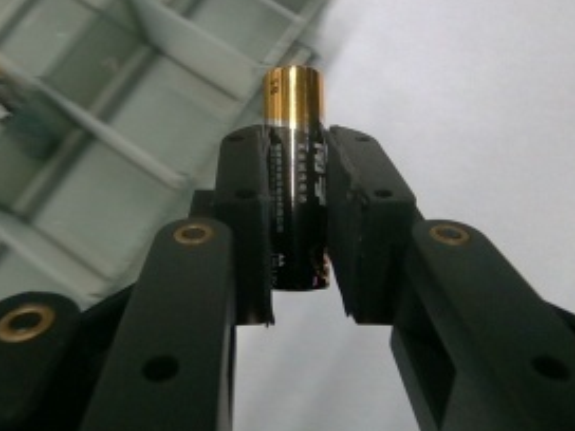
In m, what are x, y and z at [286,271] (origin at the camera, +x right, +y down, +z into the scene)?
(0.000, 0.013, 0.107)

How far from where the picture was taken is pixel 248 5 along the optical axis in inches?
8.22

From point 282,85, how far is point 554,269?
149 mm

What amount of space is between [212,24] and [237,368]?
0.151m

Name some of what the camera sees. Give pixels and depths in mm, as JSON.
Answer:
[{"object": "battery", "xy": [297, 180], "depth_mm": 107}]

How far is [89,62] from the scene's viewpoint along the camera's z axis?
0.567 ft

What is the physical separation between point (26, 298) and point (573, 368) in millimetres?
73

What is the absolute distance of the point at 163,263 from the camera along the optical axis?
2.80 inches

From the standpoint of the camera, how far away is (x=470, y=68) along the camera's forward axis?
0.684 ft

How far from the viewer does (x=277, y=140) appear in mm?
108

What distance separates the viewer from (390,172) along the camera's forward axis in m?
0.092

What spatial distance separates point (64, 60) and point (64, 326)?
130 millimetres

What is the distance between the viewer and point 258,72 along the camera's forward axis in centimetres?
16.1

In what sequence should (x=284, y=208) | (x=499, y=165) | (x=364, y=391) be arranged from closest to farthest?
(x=284, y=208), (x=364, y=391), (x=499, y=165)

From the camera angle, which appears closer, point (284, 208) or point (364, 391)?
point (284, 208)

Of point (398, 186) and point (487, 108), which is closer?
point (398, 186)

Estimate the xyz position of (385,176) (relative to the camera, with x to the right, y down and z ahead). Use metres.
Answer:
(0.019, -0.008, 0.090)

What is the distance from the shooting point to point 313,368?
0.181 m
